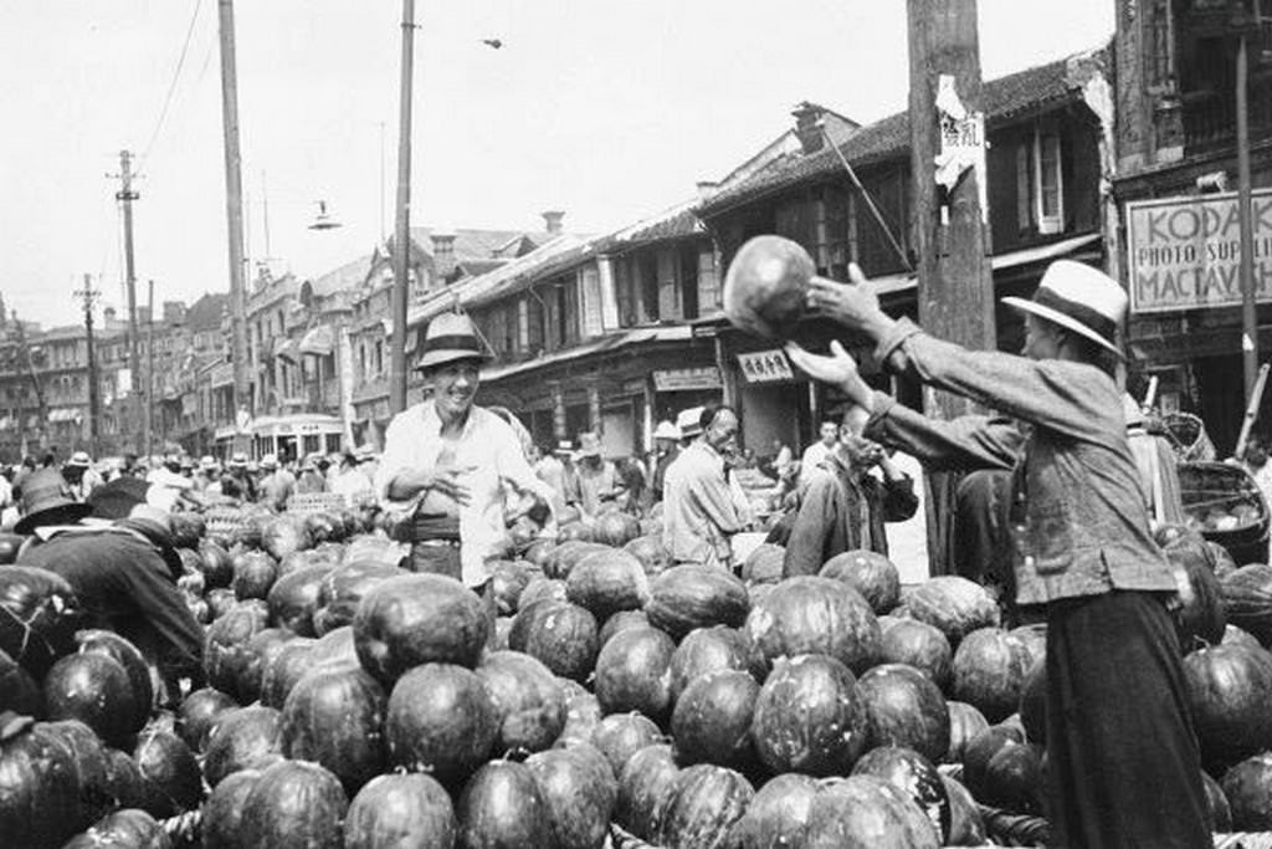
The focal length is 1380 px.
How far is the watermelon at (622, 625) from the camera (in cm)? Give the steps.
Opposite edges: (599, 636), (645, 613)
Real size: about 29.7 cm
Apparent size = sqrt((645 - 599)^2 + (636 - 613)^2) = 51 px
Distance = focal length * real size / apparent size = 1380 * 29.7 / 51 = 803.6 cm
